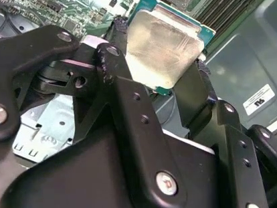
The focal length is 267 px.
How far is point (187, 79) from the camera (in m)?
0.150
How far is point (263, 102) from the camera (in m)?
0.228
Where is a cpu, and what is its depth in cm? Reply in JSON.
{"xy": [163, 48], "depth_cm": 14.8}
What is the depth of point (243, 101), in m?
0.249
